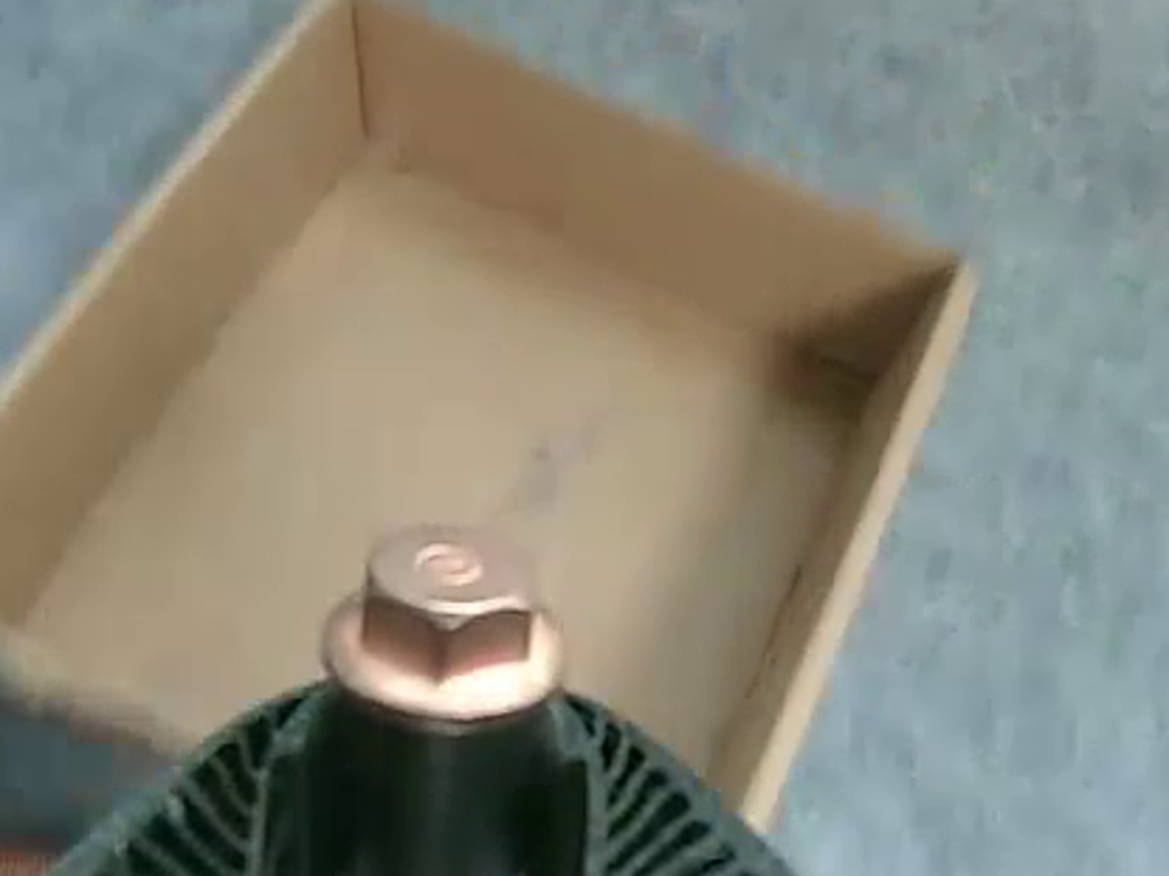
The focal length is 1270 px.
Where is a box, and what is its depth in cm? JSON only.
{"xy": [426, 288], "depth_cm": 30.7}
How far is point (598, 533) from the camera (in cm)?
28.3
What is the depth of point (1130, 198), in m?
0.336
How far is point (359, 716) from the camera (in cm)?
10.7
